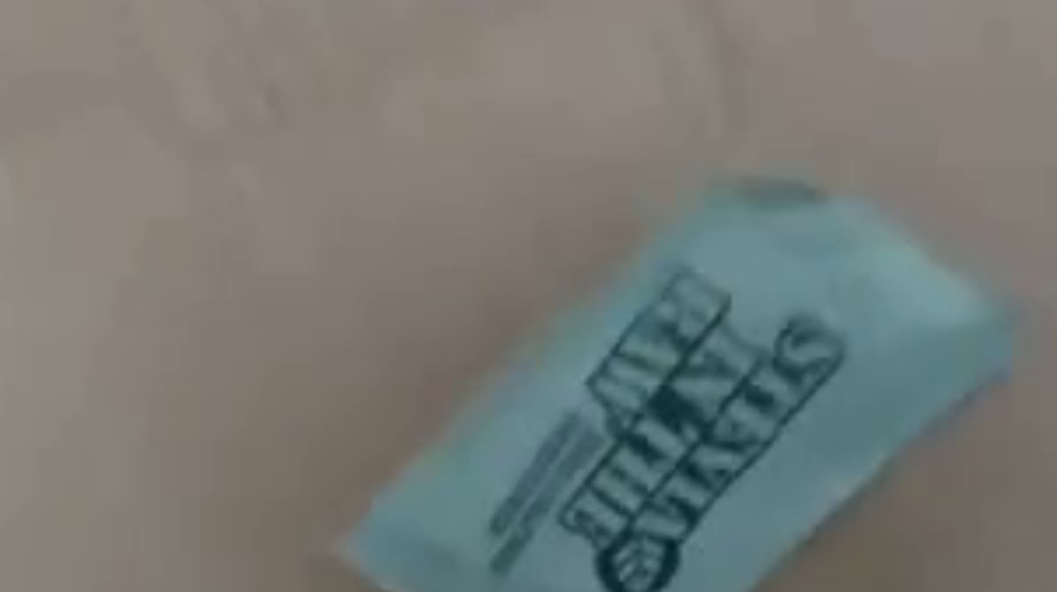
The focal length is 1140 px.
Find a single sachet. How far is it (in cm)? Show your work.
Position in the image: (687, 457)
Edge pixels: (563, 313), (785, 556)
Size in pixels = √((785 - 563)² + (556 - 313)²) = 329 px
Real size ≈ 3.4 cm
Distance = focal length · real size / size in pixels = 1140 · 3.4 / 329 = 11.8 cm
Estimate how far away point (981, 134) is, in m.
0.109
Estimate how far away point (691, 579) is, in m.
0.120
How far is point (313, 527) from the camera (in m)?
0.124
